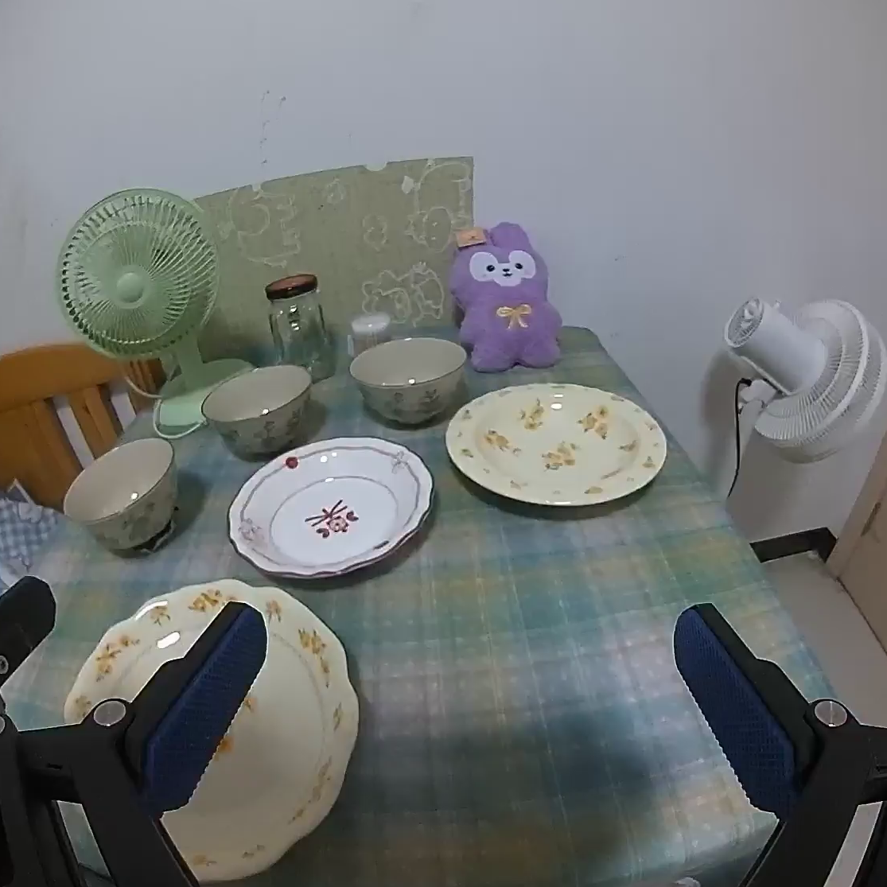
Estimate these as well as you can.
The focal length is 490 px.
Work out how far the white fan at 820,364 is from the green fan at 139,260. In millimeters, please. Around 935 mm.
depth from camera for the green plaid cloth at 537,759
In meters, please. Close to 0.244 m.
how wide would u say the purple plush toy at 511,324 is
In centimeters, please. Probably around 12.0 cm.
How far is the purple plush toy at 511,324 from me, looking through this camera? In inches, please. Close to 24.1 in.
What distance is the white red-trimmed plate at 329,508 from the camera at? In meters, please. 0.423 m from the camera.
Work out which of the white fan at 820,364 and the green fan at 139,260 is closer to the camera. The green fan is nearer the lens.
